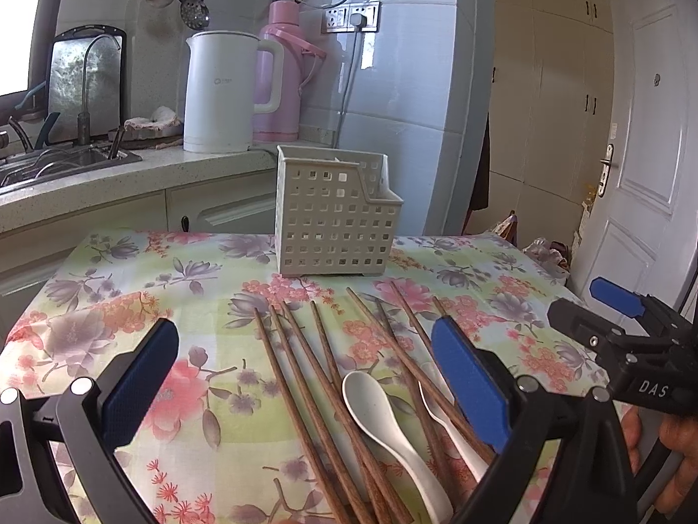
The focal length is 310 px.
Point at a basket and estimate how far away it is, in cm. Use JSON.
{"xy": [338, 211], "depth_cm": 34.8}
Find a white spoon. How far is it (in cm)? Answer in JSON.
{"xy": [365, 398], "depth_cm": 21.4}
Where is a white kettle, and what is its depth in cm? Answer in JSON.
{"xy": [222, 68], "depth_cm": 51.2}
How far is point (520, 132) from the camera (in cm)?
177.2
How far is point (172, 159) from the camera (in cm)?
51.2
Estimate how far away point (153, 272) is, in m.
0.352
